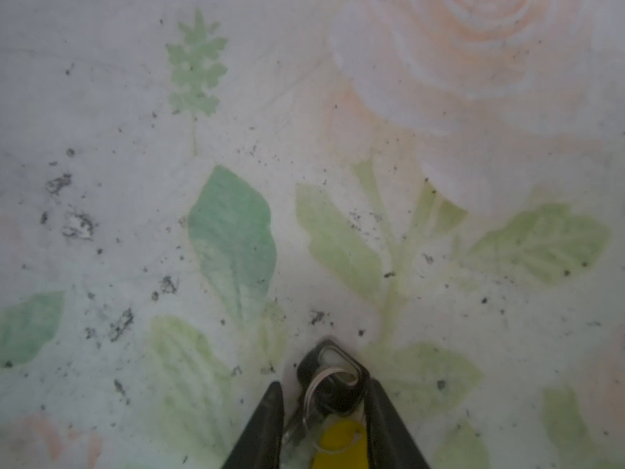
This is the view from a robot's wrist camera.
gap fingertips the key: 0.007 m
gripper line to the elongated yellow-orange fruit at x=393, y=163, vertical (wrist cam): not found
